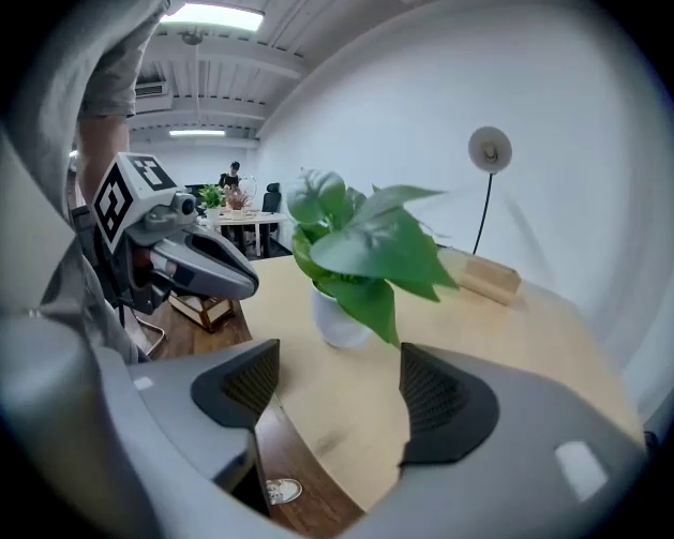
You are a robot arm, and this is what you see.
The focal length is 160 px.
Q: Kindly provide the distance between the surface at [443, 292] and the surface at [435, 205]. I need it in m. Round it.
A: 0.69 m
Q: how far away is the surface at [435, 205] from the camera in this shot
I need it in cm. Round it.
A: 81 cm
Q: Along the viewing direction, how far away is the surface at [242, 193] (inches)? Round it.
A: 40 in
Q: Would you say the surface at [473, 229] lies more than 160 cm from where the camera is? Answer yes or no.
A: No
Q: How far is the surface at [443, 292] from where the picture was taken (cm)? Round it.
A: 35 cm
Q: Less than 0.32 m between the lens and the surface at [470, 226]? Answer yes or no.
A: No
